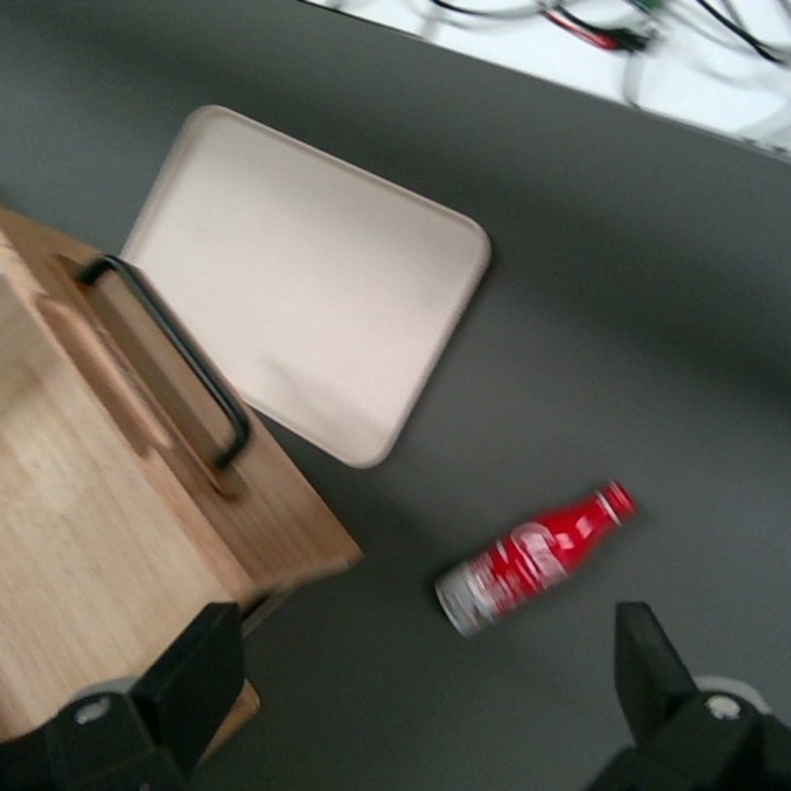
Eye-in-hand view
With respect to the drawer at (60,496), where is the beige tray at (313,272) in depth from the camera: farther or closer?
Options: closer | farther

farther

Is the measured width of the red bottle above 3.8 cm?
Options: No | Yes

Yes

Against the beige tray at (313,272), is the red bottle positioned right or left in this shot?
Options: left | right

right

